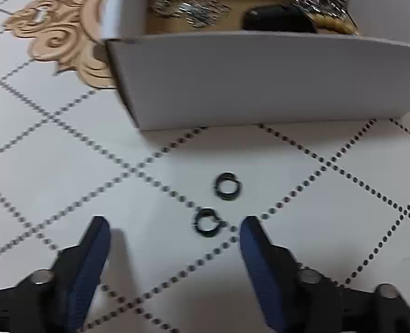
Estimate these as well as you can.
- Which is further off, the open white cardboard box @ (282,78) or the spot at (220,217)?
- the spot at (220,217)
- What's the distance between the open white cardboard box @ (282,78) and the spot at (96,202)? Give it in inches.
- 4.1 inches
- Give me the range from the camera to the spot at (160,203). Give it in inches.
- 5.3 inches
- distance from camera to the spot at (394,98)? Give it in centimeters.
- 13.6 centimeters
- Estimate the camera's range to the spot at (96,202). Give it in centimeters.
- 13.3 centimeters
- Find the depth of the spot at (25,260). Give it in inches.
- 4.7 inches
